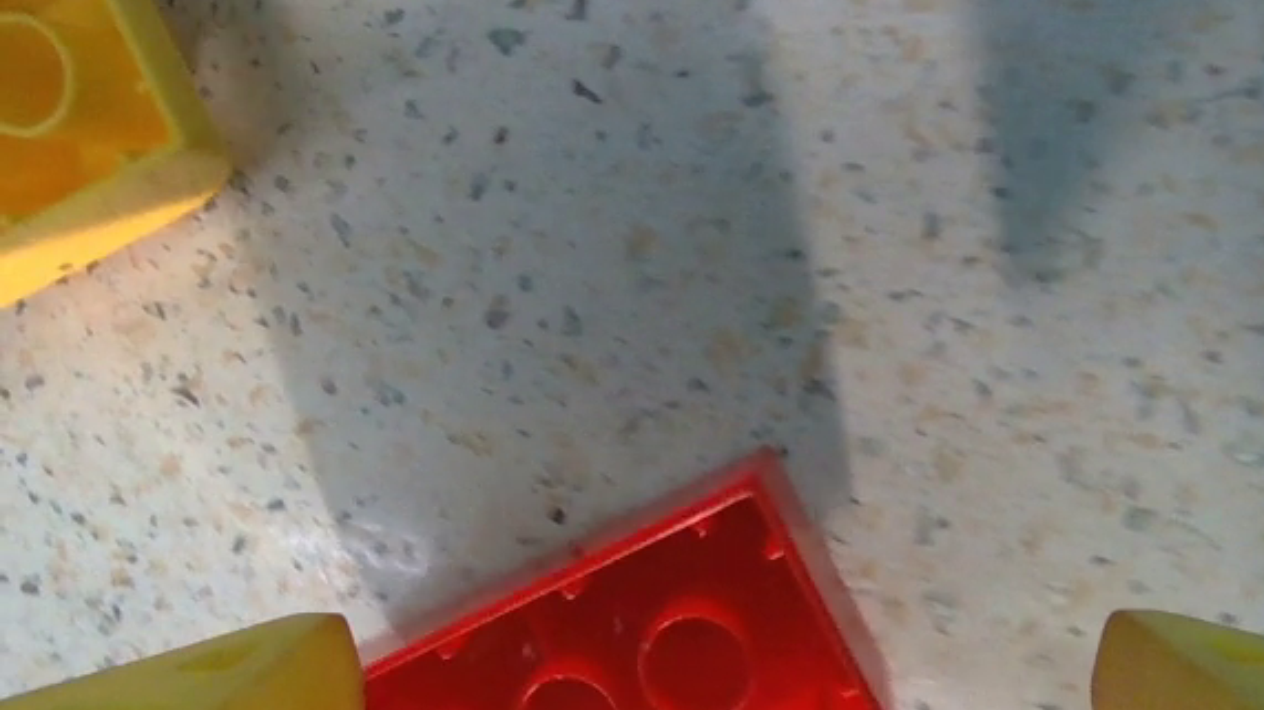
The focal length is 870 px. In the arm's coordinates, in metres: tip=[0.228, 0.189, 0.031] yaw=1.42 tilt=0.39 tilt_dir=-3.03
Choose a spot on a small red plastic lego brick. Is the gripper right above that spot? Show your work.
Small red plastic lego brick: pixel (632, 695)
Spot straight below the gripper: (725, 653)
Gap right in the image ≈ -0.011 m
Gap up in the image ≈ -0.006 m
Image right, in the arm's axes = (cos(yaw), sin(yaw)) = (cos(1.42), sin(1.42)) = (0.150, 0.989)
Image up, in the arm's axes = (-sin(yaw), cos(yaw)) = (-0.989, 0.150)
Move = gap right · image right + gap up · image up = -0.011 · (0.150, 0.989) + (-0.006) · (-0.989, 0.150) = (0.004, -0.012) m
Target = tip + move = (0.228, 0.189) + (0.004, -0.012) = (0.232, 0.177) m
Length of the move = √(0.004² + (-0.012)²) = 0.013 m
Lined up (within 0.02 m)? 0.013 < 0.02, so yes
